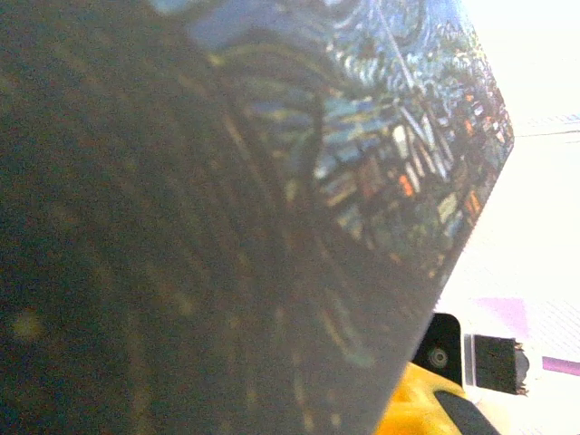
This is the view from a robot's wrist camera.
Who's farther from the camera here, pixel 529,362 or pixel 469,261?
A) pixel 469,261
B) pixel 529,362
A
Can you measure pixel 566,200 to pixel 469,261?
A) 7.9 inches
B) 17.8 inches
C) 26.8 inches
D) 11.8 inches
A
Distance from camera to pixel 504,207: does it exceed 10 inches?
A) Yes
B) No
A
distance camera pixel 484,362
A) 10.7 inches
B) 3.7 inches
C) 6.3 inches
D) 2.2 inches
C
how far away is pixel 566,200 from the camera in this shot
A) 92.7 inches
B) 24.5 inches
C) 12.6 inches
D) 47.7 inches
B
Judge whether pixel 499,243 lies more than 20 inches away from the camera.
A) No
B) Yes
B
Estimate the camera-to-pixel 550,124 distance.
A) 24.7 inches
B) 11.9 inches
A
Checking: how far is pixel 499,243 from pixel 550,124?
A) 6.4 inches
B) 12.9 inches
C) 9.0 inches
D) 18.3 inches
C
